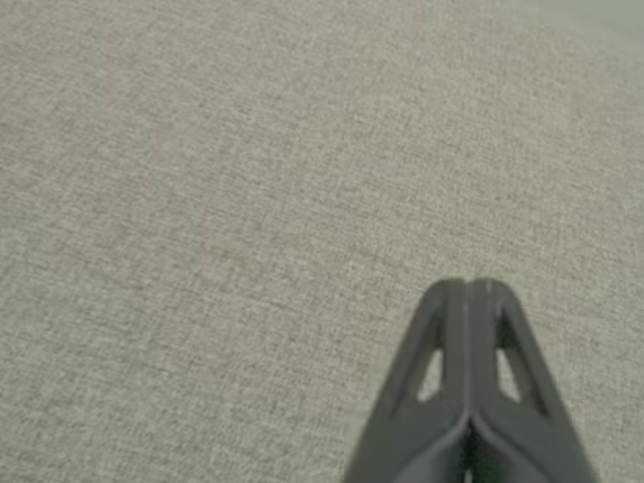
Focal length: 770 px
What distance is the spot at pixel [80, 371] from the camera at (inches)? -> 7.5
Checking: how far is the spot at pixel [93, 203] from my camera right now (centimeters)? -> 22.6
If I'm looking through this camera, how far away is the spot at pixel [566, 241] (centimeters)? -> 25.4
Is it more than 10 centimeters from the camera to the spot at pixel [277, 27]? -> yes
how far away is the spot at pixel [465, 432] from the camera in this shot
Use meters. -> 0.073
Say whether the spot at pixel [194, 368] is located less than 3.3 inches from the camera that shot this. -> no
